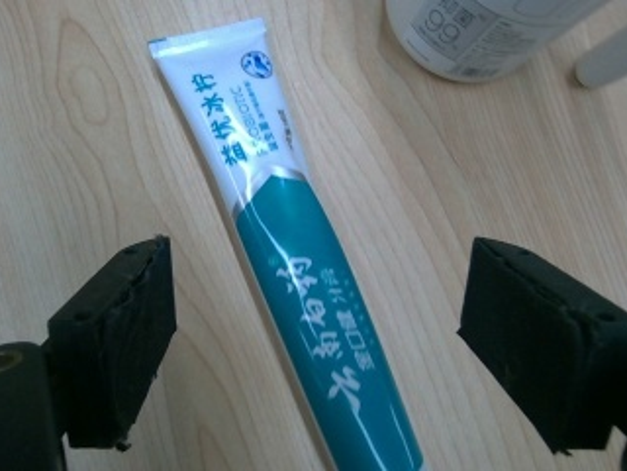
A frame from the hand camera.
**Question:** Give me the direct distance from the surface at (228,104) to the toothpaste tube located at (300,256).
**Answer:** Roughly 2.4 in

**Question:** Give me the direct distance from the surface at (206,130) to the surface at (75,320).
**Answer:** Roughly 4.0 in

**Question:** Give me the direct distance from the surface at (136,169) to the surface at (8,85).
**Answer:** Roughly 2.3 in

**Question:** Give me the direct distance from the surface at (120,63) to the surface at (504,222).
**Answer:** Roughly 6.7 in

